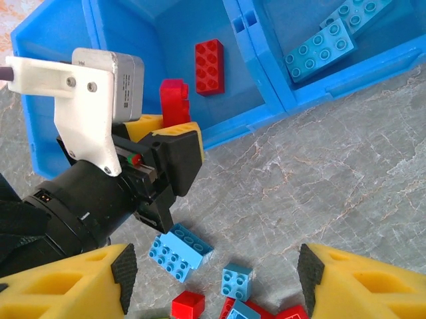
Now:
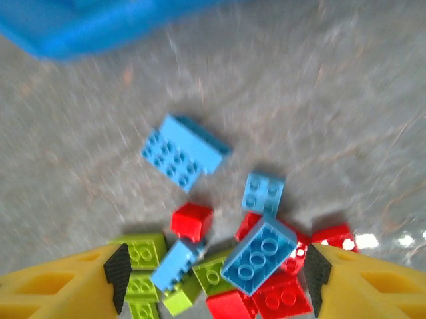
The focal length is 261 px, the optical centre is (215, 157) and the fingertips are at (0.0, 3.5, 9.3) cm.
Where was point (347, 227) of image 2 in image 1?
[300, 307]
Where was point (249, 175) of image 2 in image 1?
[224, 269]
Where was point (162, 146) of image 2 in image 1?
[163, 249]
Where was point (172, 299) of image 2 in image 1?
out of view
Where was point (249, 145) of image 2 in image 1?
[224, 243]
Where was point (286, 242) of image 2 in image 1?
out of view
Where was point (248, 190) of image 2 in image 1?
[224, 281]
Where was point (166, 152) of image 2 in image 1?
[165, 253]
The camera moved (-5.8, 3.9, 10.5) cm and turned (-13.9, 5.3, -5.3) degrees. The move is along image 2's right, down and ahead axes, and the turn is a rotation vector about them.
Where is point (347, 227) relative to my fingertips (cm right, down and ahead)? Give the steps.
Match in image 1: (300, 307)
Lens distortion: small
Without the rotation = (300, 307) rotated by (13.9, -5.3, 5.3) degrees = (257, 235)
Parallax in x = 257 − 347 = -90 px
Pixels from centre = 257 − 215 = 42 px
Depth = (focal length × move right − pixels from centre × move ahead) / parallax = (261 × (-5.8) − 42 × 10.5) / (-90) = (-1513.8 − 441) / (-90) = -1954.8 / (-90) = 21.7 cm
Right of the camera = (x − centre x) × depth / focal length = (347 − 215) × 21.7 / 261 = 11.0 cm
Down from the camera = (y − centre y) × depth / focal length = (227 − 157) × 21.7 / 261 = 5.8 cm
Offset = (right, down, depth) − fingertips = (11.0, 5.8, 21.7) − (0.0, 3.5, 9.3) = (11.0, 2.3, 12.4) cm
Between the fingers? no
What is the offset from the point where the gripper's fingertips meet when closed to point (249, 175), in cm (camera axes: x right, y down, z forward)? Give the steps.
Match in image 1: (224, 269)
Lens distortion: small
Without the rotation = (224, 269) rotated by (13.9, -5.3, 5.3) degrees = (193, 199)
Parallax in x = 193 − 249 = -56 px
Pixels from centre = 193 − 215 = -22 px
Depth = (focal length × move right − pixels from centre × move ahead) / parallax = (261 × (-5.8) − (-22) × 10.5) / (-56) = (-1513.8 − (-231)) / (-56) = -1282.8 / (-56) = 22.9 cm
Right of the camera = (x − centre x) × depth / focal length = (249 − 215) × 22.9 / 261 = 3.0 cm
Down from the camera = (y − centre y) × depth / focal length = (175 − 157) × 22.9 / 261 = 1.6 cm
Offset = (right, down, depth) − fingertips = (3.0, 1.6, 22.9) − (0.0, 3.5, 9.3) = (3.0, -1.9, 13.6) cm
Between the fingers? no
